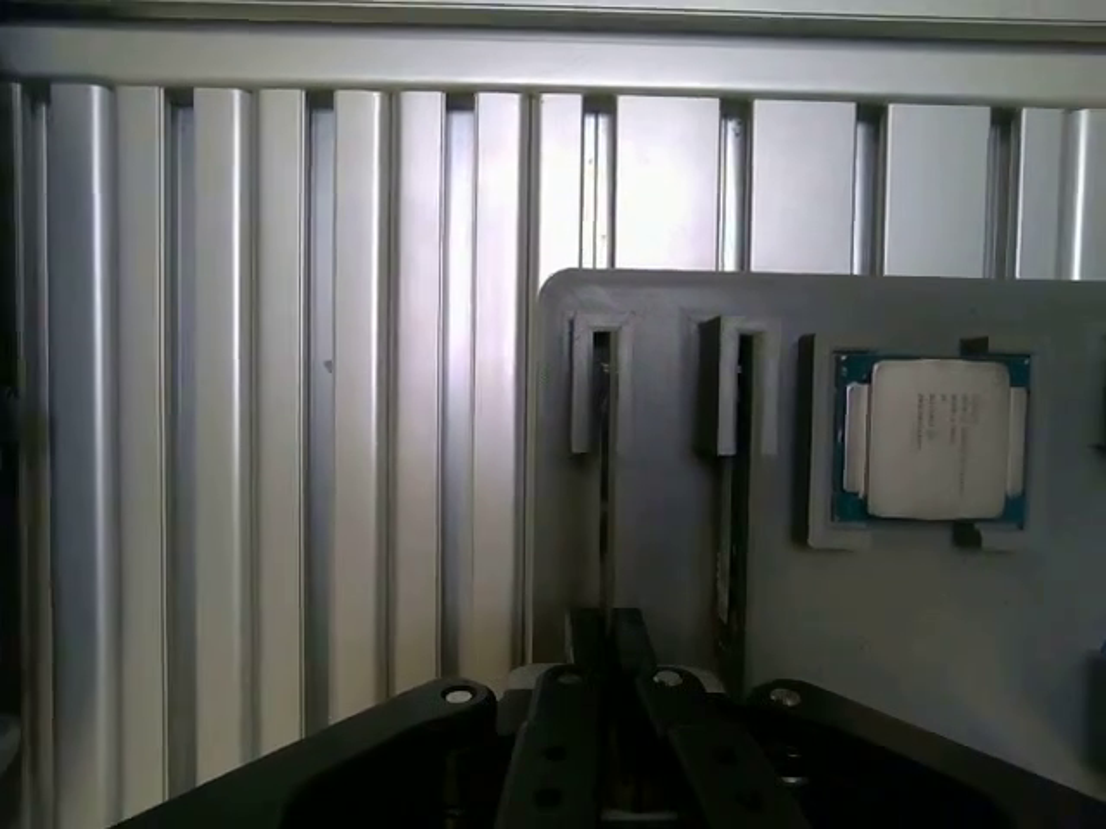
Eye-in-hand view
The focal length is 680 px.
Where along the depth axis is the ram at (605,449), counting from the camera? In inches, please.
Depth: 7.2 inches.

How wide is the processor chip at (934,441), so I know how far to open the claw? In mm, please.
Maybe 50 millimeters.

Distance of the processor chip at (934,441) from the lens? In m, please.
Approximately 0.178 meters.

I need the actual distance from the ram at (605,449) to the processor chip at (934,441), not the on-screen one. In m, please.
Just about 0.086 meters.

